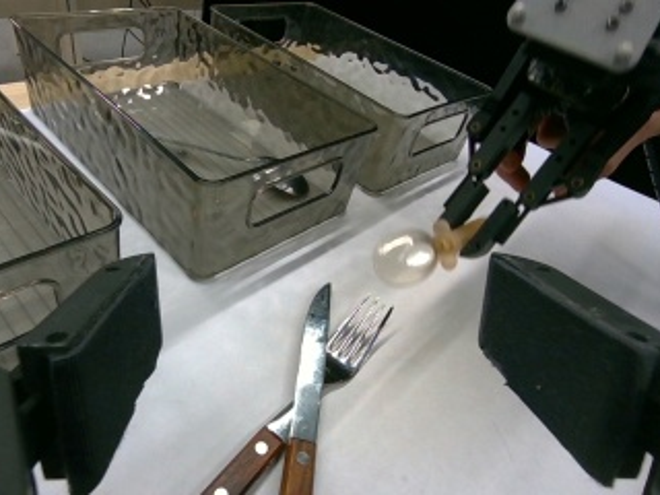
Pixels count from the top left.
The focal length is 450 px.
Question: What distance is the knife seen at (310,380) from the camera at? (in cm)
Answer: approximately 23.9 cm

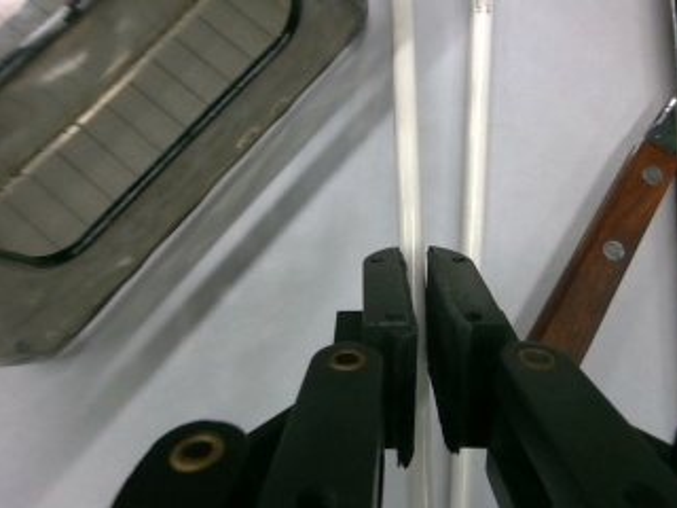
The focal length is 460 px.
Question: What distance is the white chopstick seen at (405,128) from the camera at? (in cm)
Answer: approximately 14.5 cm

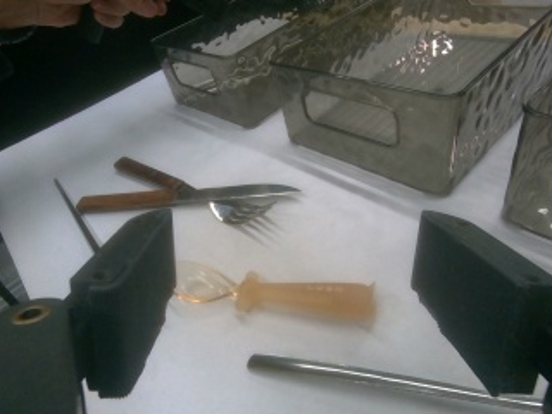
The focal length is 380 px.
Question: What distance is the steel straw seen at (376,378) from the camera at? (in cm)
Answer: approximately 17.6 cm

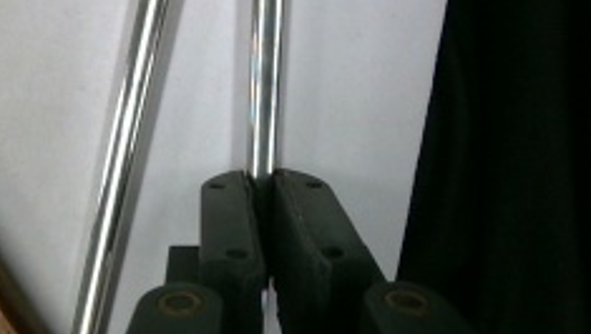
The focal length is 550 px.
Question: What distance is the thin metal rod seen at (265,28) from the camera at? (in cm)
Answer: approximately 10.8 cm

